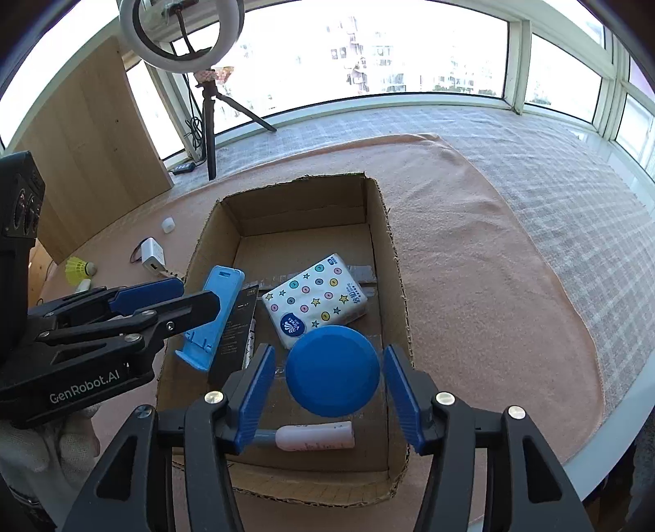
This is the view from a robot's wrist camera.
Question: which one is more distant the star-patterned tissue pack at 315,303 or the pink-white tube at 312,436
Answer: star-patterned tissue pack

Question: closer one? the blue phone stand at 226,290 / the blue round lid at 333,370
Answer: blue round lid

Question: Depth check: which is nearer the camera, the cardboard box at 389,262 or the surface at 446,235?
Answer: cardboard box at 389,262

Question: Which sits in front relative to the camera, the surface at 441,100 or the black booklet at 237,327?
Answer: black booklet at 237,327

Question: How far back from the lens is the surface at 292,474? Use cm. Just the number.
Answer: 14.8

Question: What's the distance from my viewpoint to the surface at 539,298? Use cm. Just the number.
Answer: 19.5

Question: Farther one, the surface at 461,135 or the surface at 499,215?
Answer: surface at 461,135

Question: Quick check: how far is the blue phone stand at 226,290 from the star-patterned tissue pack at 315,303? Use cm. Just the number.
Answer: 6.9

